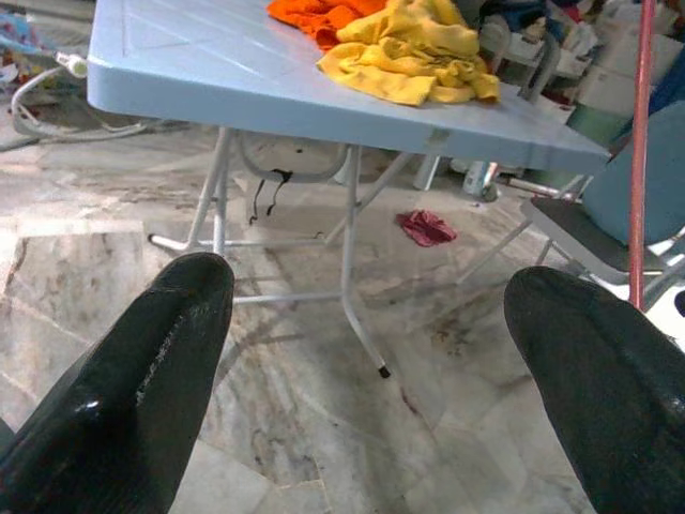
> Judging by depth only, is pixel 406,428 nearer to the viewer than pixel 178,237? Return a boolean.
true
> For this photo, is pixel 108,198 or pixel 238,411 closer to the camera?
pixel 238,411
> In terms of distance from the camera, does pixel 45,280 exceed pixel 443,336? Return a boolean.
false
> I'd like to know the distance between pixel 178,237 and pixel 108,198.
approx. 28.1 centimetres
> Distance of pixel 466,31 from the lens?
approx. 65.4 centimetres
> Pixel 466,31 is how far from pixel 443,336?
approx. 92.9 centimetres
> What's the straight distance from pixel 45,280 over to pixel 238,411?
approx. 60.5 centimetres
